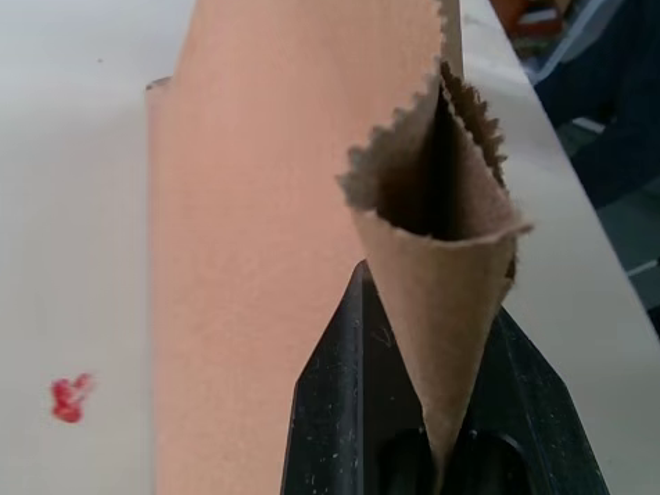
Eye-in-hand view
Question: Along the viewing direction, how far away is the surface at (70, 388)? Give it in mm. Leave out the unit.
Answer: 161

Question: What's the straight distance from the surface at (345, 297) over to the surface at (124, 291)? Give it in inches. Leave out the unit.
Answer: 5.0

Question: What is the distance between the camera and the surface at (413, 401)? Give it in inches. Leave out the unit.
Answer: 2.5

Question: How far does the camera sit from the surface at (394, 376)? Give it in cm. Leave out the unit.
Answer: 6.5

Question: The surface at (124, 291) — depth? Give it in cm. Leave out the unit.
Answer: 18.3

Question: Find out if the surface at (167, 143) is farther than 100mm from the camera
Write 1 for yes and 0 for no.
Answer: 1

